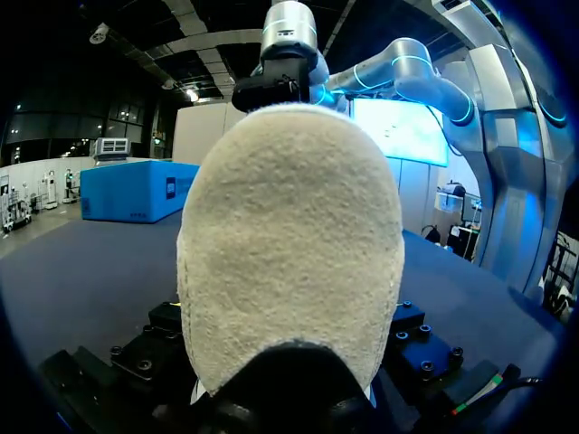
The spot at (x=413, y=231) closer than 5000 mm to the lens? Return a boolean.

True

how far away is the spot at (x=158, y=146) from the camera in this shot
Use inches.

Close to 178.8 in.

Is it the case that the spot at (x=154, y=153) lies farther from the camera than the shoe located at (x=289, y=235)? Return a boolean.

True

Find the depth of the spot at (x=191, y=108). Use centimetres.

Maybe 216.7 cm.

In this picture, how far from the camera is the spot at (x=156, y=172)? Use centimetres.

Somewhere near 34.3 cm.

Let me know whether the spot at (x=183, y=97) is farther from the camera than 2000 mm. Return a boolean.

True

